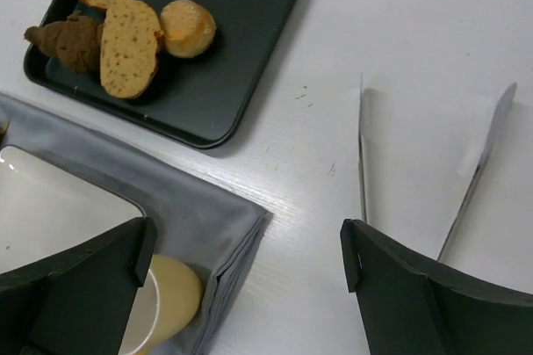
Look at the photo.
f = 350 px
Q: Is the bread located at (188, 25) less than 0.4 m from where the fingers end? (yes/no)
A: Yes.
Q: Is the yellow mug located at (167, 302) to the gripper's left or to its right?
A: left
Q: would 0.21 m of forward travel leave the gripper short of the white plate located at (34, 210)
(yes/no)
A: No.
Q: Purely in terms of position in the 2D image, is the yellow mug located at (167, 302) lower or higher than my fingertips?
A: Lower.
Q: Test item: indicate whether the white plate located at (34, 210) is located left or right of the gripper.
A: left
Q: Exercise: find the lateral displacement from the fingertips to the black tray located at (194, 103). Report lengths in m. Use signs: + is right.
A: -0.072
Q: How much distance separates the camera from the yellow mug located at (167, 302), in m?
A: 0.265
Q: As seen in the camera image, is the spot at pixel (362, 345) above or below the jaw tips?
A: Below.
